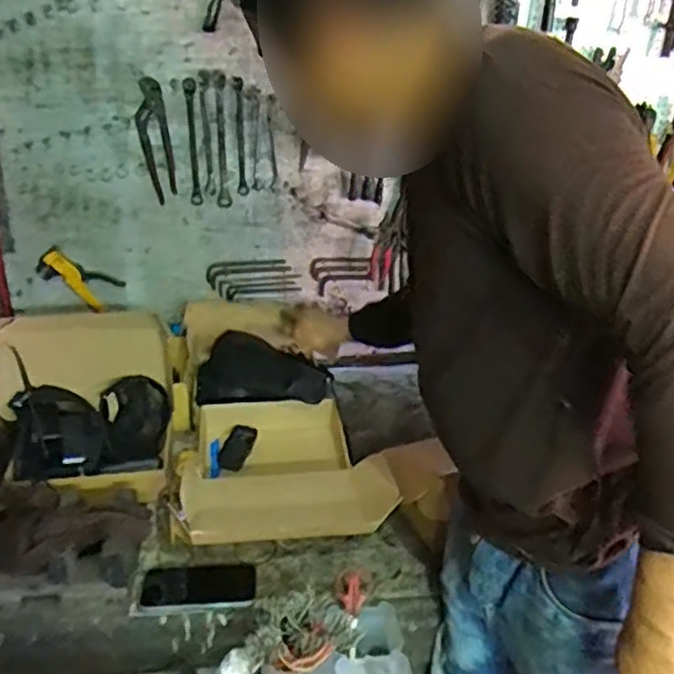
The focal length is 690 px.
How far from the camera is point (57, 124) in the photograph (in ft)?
4.30

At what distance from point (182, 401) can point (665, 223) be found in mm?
1085

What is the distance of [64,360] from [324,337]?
18.92 inches

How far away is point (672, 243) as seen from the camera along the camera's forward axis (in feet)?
1.75

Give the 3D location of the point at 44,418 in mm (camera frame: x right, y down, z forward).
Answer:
(-555, 155, 1310)

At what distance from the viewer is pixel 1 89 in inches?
47.90

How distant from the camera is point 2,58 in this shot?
3.950 feet

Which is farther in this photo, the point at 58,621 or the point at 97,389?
the point at 97,389

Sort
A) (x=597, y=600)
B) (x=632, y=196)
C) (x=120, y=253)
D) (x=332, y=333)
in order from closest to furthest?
(x=632, y=196) < (x=597, y=600) < (x=332, y=333) < (x=120, y=253)

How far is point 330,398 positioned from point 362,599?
1.444 ft

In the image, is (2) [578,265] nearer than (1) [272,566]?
Yes

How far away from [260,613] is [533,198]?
2.457 ft

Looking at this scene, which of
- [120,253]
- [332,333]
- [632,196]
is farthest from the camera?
[120,253]

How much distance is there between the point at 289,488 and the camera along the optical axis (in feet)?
3.77

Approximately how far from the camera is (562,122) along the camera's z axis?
1.777ft

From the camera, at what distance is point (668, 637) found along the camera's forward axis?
0.60 m

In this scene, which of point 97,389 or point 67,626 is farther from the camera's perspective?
point 97,389

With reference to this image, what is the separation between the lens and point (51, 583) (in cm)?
103.1

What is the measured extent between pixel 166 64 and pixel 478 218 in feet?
2.86

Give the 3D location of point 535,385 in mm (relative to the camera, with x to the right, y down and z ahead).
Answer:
(200, 49, 697)

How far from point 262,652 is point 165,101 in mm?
962

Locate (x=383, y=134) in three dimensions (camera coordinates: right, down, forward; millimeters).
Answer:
(54, -234, 797)

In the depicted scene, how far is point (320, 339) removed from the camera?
1.25m
